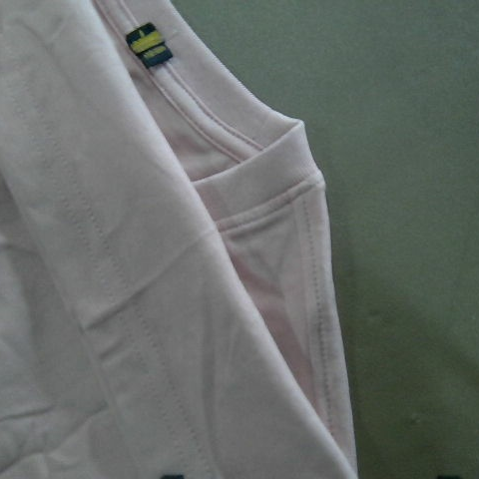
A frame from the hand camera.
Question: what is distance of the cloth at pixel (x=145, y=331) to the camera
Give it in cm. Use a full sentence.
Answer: Along the camera's viewing axis, the cloth at pixel (x=145, y=331) is 15.7 cm out.

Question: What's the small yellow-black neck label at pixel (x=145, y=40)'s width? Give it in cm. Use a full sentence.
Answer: A grasp on the small yellow-black neck label at pixel (x=145, y=40) requires a jaw opening of about 1.2 cm.

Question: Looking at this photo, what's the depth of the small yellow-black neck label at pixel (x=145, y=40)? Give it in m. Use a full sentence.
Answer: Measured from the camera, the small yellow-black neck label at pixel (x=145, y=40) is 0.174 m away.

